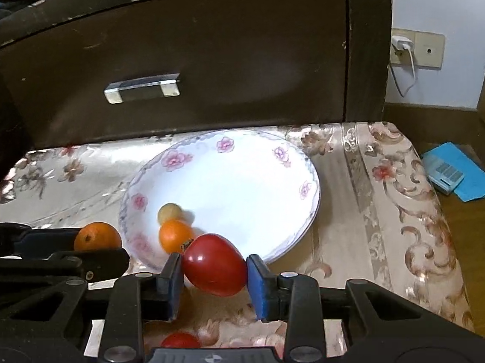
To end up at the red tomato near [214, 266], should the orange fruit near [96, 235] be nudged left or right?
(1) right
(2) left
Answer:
1
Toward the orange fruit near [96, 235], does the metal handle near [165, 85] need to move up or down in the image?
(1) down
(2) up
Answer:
1
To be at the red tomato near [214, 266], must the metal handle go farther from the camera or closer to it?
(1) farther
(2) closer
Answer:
2
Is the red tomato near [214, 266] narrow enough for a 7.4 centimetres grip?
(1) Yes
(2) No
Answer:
1
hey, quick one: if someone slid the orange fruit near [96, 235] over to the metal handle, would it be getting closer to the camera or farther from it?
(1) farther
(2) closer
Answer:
1
